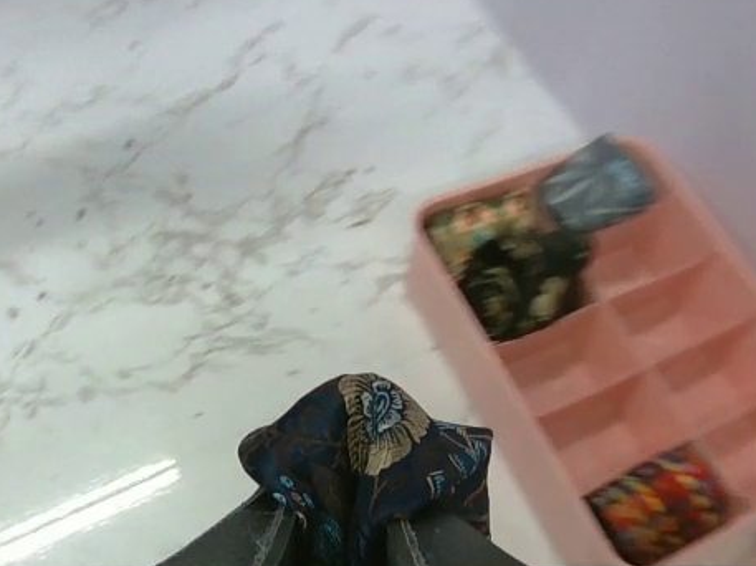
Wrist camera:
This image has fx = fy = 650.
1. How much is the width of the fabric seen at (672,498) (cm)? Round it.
Looks like 5 cm.
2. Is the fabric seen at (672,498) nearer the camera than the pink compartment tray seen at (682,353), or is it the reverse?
The fabric is in front.
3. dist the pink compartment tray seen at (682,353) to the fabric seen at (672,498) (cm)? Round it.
Approximately 16 cm.
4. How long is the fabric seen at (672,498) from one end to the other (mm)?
Best guess, 77 mm.
